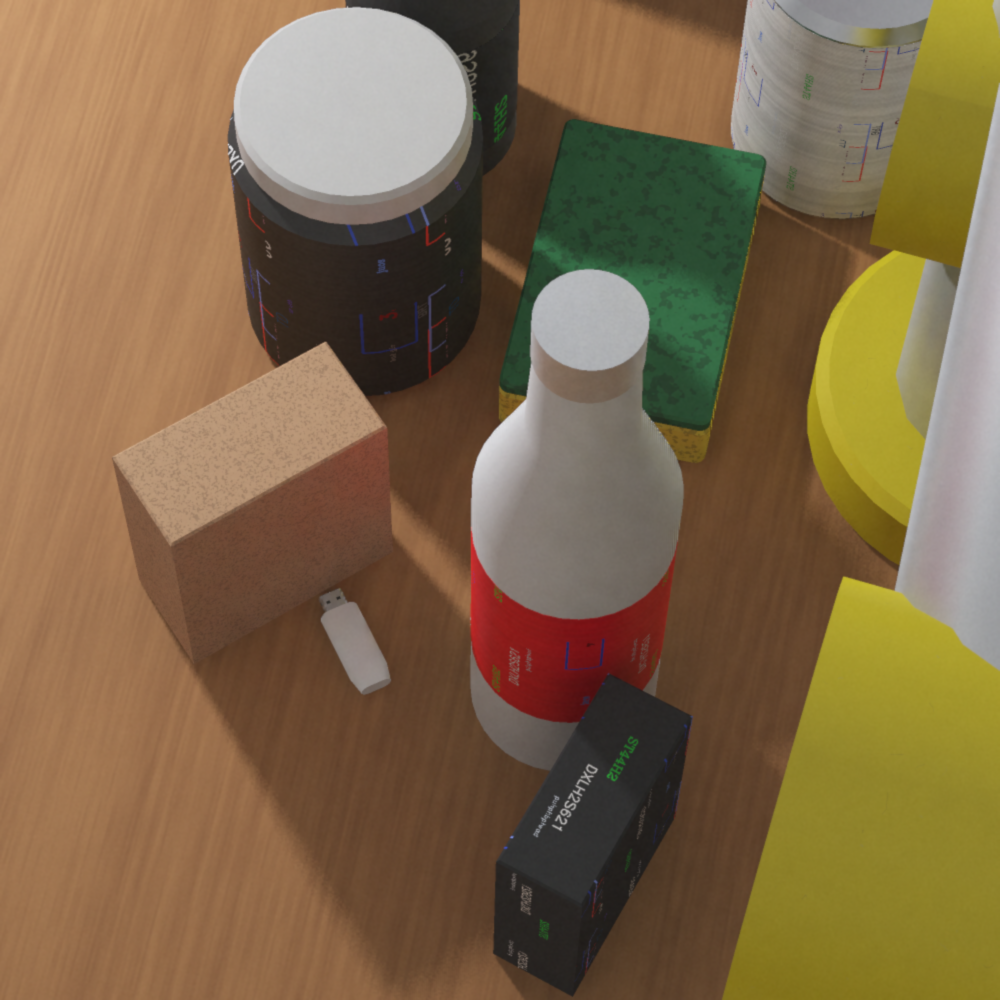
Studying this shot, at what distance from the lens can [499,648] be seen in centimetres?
87.9

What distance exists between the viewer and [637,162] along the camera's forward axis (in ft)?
3.328

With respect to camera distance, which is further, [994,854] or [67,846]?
[67,846]

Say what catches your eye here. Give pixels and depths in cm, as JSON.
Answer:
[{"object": "box", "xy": [258, 501], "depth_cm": 89.0}, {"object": "bottle", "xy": [571, 524], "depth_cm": 80.4}]

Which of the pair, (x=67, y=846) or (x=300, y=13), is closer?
(x=67, y=846)

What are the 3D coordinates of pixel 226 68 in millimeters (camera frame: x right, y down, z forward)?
(-99, -156, 1066)

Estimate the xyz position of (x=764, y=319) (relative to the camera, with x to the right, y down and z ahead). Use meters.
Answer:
(0.092, -0.063, 1.020)

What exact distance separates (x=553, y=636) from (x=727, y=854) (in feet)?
0.395

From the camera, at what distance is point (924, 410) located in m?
0.948

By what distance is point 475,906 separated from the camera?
0.921 metres

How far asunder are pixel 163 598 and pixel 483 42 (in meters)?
0.212

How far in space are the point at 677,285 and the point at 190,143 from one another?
0.188m

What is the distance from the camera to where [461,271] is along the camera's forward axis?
0.961m

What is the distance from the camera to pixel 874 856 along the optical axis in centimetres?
58.4

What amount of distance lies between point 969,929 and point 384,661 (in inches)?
15.51

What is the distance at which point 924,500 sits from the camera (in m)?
0.634

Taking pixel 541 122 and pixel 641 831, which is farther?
pixel 541 122

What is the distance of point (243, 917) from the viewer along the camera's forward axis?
91.8cm
